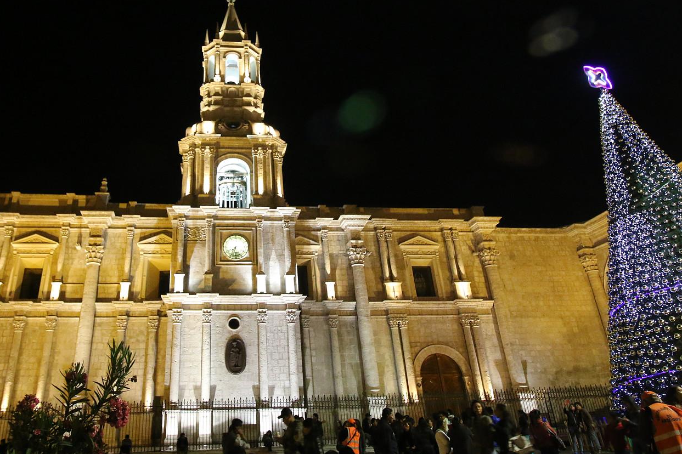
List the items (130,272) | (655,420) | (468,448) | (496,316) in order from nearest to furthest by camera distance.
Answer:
1. (655,420)
2. (468,448)
3. (130,272)
4. (496,316)

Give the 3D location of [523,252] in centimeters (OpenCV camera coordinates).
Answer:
(912, 116, 2896)

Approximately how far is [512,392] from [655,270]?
9.27 m

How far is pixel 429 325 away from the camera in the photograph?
26.0 metres

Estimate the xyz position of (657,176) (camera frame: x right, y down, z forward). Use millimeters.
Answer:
(9727, -1713, 17993)

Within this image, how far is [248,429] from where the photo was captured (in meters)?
19.3

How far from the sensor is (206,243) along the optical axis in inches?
869

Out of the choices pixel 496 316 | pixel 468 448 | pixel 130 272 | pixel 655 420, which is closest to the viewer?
pixel 655 420

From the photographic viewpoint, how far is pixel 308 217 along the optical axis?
1009 inches

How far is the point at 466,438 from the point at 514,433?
942mm

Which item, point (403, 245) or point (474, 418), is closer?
point (474, 418)

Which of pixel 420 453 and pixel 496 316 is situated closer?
pixel 420 453

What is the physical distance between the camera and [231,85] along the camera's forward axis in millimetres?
26744

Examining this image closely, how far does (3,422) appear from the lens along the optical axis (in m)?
19.0

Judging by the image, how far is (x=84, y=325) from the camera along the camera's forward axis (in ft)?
69.0

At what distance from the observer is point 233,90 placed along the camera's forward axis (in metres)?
26.7

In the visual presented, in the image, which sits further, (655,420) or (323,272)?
(323,272)

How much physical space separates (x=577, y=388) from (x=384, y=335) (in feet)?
27.1

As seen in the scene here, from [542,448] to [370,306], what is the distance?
14687 millimetres

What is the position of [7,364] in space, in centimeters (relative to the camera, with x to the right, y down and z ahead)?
(-1377, 570, 2027)

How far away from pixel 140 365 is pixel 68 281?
16.2 feet

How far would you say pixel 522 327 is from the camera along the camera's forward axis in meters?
27.4

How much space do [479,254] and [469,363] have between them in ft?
17.7
